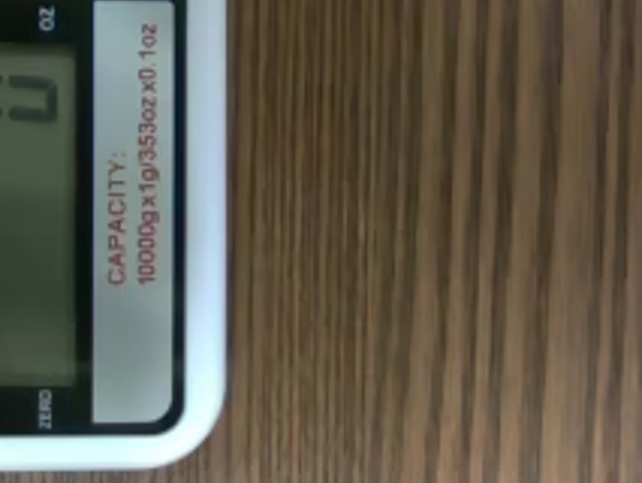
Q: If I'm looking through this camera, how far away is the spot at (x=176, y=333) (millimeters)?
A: 149 mm
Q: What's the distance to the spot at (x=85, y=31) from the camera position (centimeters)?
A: 14.5 cm
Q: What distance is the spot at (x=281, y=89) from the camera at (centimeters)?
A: 16.8 cm
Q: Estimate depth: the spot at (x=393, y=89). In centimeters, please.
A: 17.1 cm
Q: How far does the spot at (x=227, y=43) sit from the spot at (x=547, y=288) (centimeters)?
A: 6.7 cm
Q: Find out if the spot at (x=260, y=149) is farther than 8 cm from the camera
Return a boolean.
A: true
